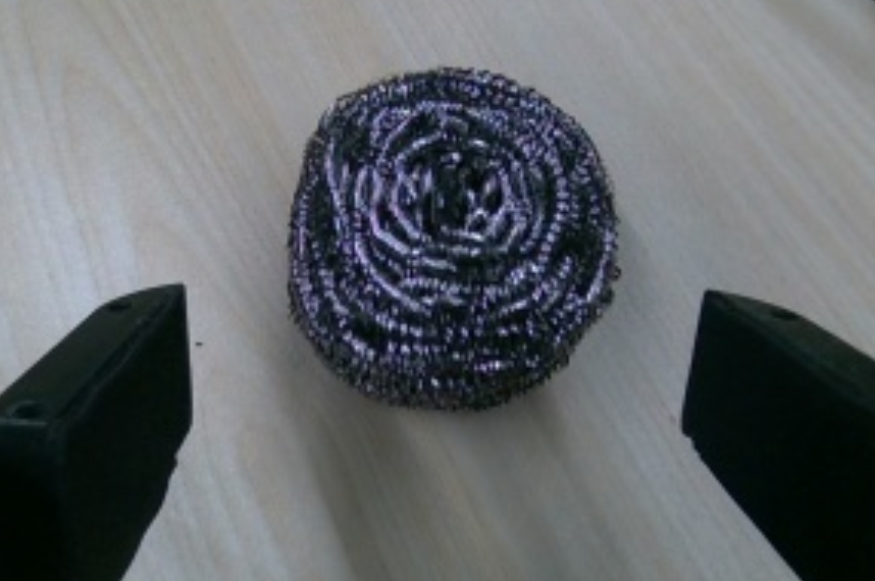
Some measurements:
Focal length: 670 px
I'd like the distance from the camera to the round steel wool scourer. 0.105 metres
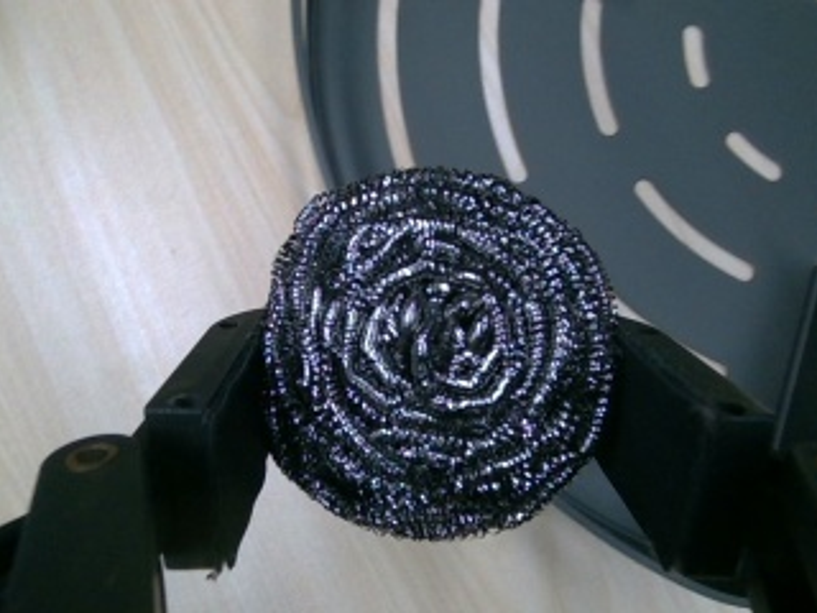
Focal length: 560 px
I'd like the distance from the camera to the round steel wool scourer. 0.067 metres
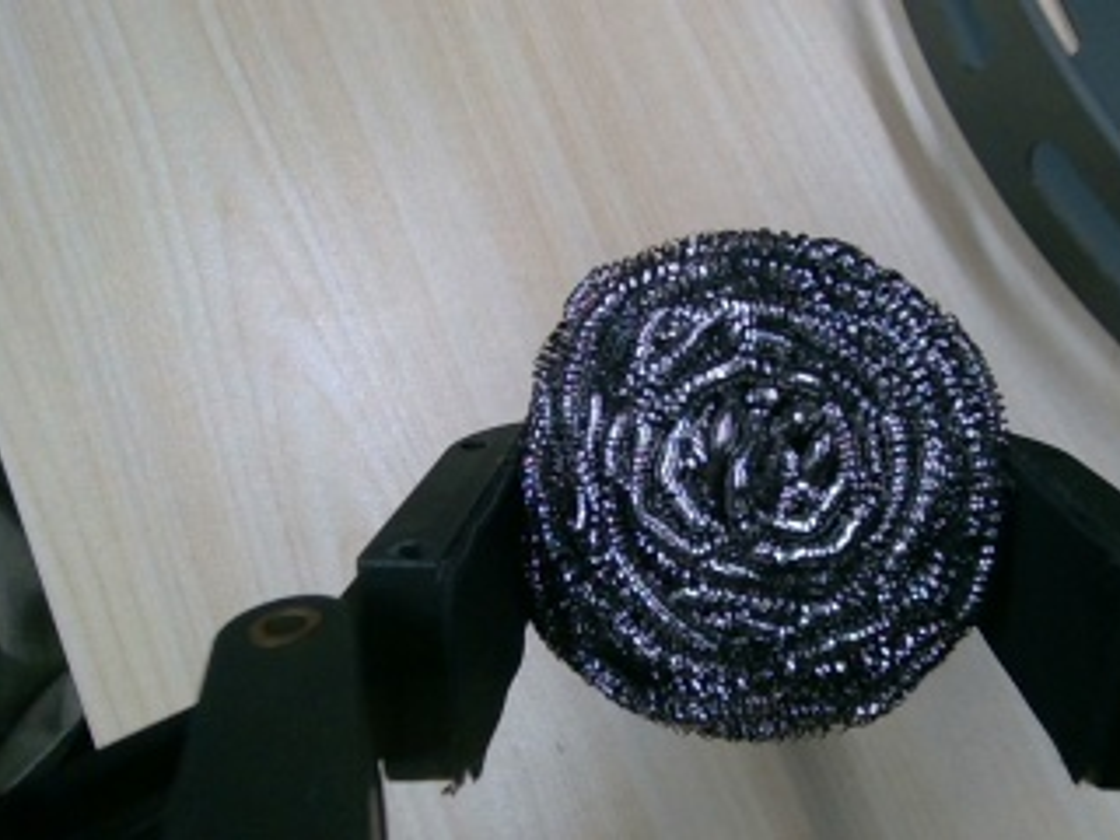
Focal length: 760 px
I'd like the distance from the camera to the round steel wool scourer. 0.067 metres
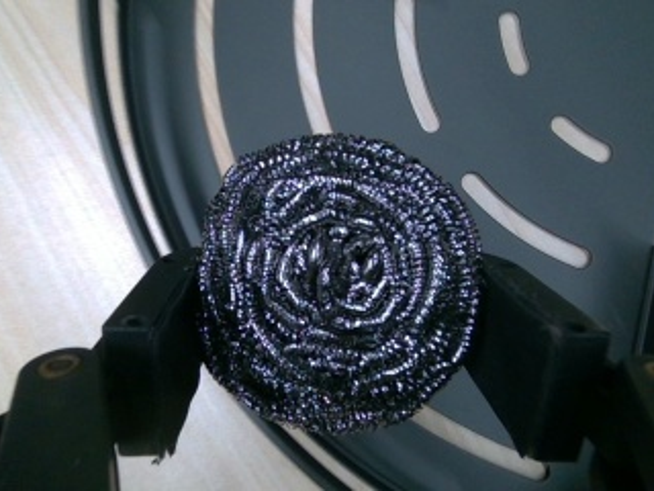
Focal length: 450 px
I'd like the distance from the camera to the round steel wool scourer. 0.067 metres
